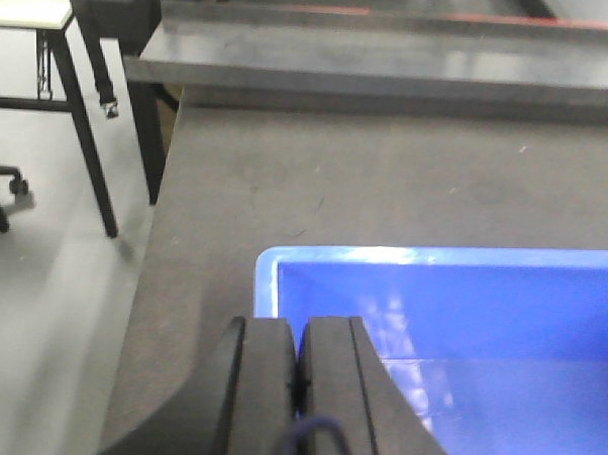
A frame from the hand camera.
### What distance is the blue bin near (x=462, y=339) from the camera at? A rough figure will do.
Roughly 19 inches

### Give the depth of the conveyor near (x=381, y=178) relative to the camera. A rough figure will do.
Roughly 30 inches

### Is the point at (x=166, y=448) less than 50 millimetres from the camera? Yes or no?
No

